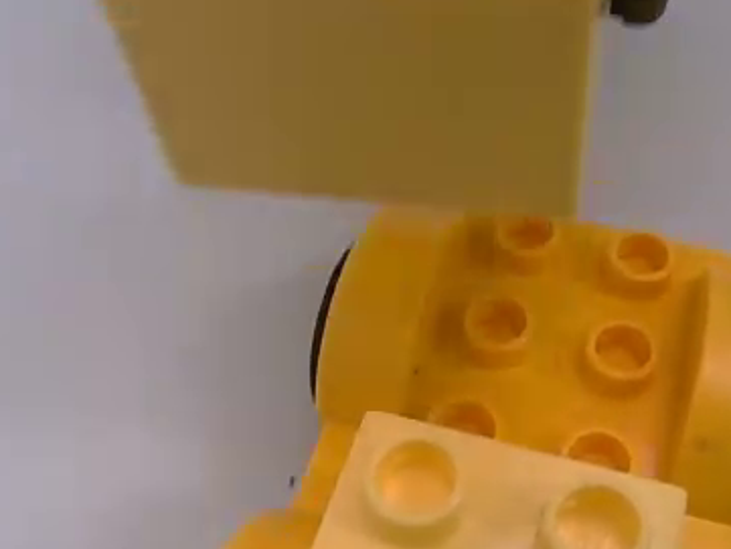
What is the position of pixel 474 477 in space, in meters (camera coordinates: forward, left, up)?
(0.070, -0.010, -0.018)

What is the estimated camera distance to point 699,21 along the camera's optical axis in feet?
0.606

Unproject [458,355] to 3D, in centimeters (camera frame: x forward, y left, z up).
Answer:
(9.3, -1.1, -1.0)

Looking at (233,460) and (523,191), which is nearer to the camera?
(523,191)

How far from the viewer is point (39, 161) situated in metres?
0.170

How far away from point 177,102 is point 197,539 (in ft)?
0.247

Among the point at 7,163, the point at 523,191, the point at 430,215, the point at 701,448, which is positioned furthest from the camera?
the point at 7,163

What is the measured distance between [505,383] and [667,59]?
11.8cm

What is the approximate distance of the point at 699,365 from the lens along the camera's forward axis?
8.2 centimetres

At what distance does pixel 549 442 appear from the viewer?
8.5 cm

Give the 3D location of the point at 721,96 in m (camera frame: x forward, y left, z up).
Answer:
(0.168, -0.077, 0.039)

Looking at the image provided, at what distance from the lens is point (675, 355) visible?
89mm

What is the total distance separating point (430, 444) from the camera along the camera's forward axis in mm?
72

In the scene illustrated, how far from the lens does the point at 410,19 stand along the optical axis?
0.051 meters

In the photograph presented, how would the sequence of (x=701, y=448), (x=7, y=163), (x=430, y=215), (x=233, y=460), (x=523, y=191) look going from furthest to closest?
1. (x=7, y=163)
2. (x=233, y=460)
3. (x=430, y=215)
4. (x=701, y=448)
5. (x=523, y=191)

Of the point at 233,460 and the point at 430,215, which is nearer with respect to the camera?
the point at 430,215

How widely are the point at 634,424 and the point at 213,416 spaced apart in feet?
0.226

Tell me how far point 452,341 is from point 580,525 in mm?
32

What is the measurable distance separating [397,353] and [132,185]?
92 millimetres

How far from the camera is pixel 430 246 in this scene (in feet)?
0.318

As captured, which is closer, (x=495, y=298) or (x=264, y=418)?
(x=495, y=298)

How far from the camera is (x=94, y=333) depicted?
140 mm
